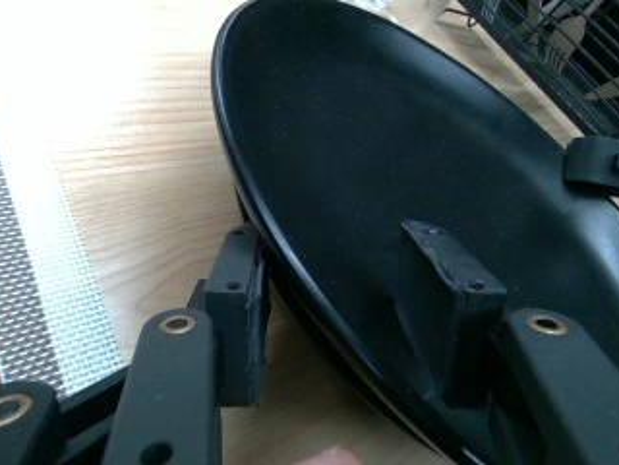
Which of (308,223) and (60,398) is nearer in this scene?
(60,398)

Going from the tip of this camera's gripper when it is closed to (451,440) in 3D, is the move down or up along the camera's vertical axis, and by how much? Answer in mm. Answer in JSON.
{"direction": "down", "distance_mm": 29}

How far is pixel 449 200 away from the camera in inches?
7.56

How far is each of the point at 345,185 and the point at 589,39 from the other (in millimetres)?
318

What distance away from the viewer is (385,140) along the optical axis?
0.192m

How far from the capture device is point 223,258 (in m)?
0.083

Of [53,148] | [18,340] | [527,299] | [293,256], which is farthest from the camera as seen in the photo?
[527,299]

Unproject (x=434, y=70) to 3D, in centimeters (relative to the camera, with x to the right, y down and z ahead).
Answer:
(6.5, -8.4, 21.9)

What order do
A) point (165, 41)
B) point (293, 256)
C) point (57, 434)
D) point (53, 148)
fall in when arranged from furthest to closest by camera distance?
point (165, 41), point (53, 148), point (293, 256), point (57, 434)

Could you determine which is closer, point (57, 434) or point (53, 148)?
point (57, 434)

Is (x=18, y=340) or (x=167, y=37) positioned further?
(x=167, y=37)

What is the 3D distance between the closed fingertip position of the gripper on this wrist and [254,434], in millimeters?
55

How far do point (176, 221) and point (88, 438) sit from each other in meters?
0.095

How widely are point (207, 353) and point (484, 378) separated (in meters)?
0.050

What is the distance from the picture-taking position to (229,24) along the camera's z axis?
133 mm

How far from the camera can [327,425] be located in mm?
131

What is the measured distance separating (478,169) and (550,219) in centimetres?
4.4

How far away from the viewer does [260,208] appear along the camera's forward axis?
0.088 meters

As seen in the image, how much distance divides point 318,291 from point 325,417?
0.069 m

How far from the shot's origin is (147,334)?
0.065 metres

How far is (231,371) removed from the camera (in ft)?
0.243

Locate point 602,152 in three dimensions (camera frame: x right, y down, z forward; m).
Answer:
(0.143, -0.039, 0.208)

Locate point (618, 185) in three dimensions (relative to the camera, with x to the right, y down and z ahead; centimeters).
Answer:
(14.8, -2.3, 20.5)

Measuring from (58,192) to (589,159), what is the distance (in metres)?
0.233

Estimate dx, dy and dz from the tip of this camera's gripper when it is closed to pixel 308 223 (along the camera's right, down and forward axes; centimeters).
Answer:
(-0.6, -1.0, 1.5)

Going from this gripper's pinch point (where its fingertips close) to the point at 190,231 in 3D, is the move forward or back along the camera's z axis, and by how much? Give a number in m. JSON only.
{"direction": "forward", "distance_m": 0.033}

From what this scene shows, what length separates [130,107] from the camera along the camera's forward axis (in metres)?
0.168
